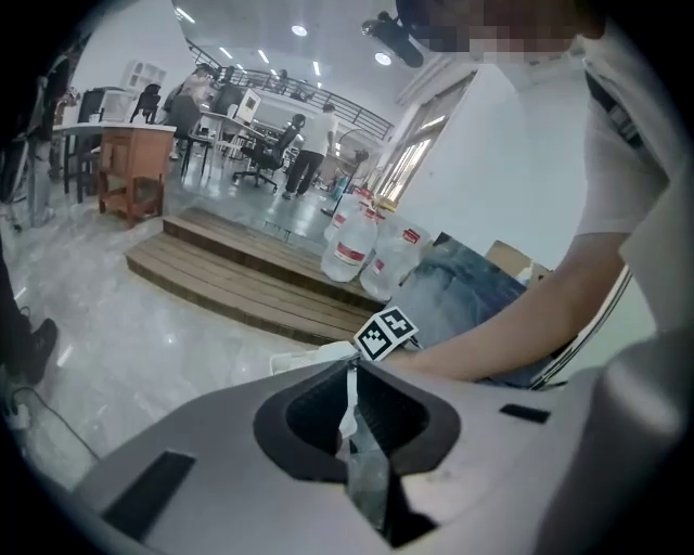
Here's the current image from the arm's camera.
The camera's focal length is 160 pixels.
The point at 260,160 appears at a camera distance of 1.892 m.
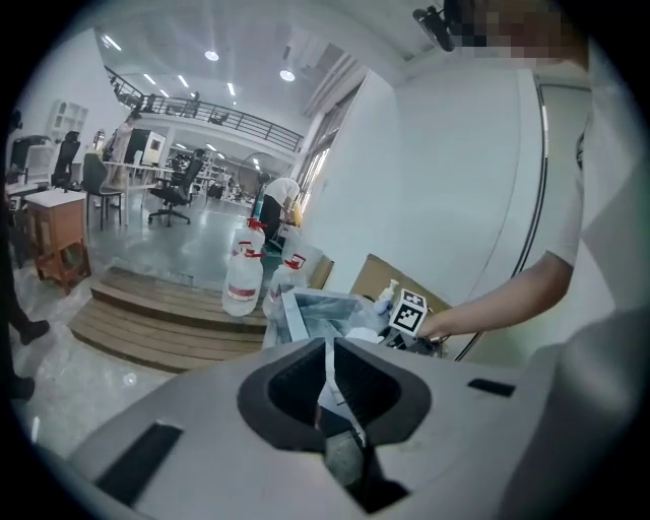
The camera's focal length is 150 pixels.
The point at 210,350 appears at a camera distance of 0.798 m.
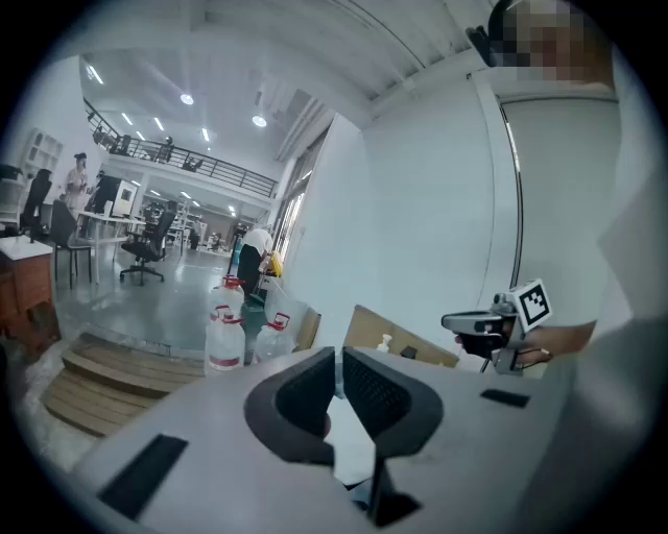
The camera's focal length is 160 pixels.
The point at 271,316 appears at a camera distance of 1.766 m.
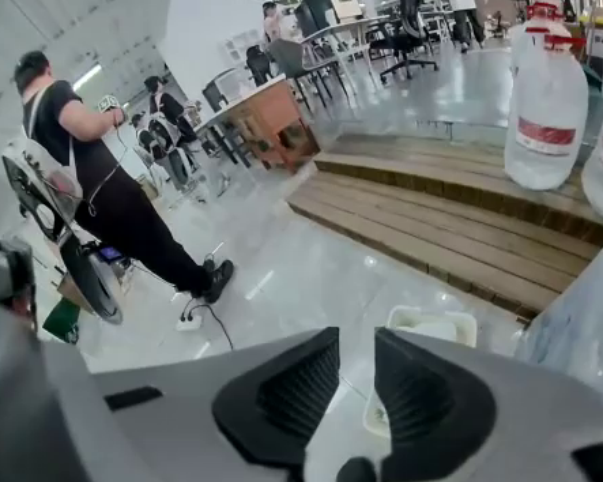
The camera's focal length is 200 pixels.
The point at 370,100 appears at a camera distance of 1.571 m.
